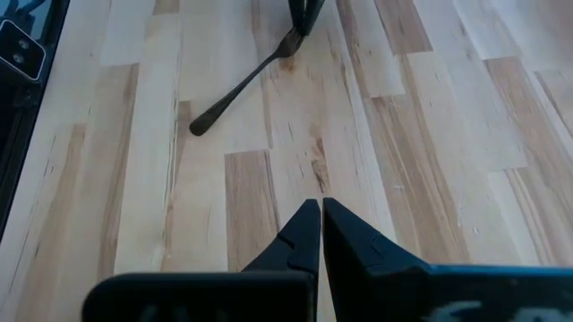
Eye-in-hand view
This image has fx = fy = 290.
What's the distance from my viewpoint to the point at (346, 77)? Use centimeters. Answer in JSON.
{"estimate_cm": 29.3}
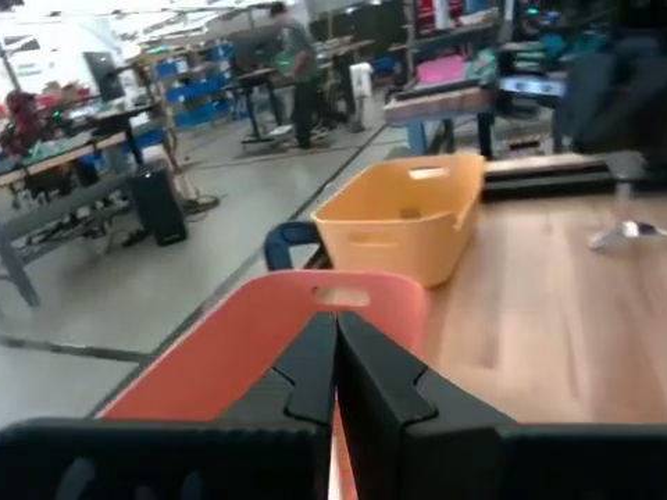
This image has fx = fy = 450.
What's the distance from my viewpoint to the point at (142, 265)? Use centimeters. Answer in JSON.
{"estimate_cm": 304.7}
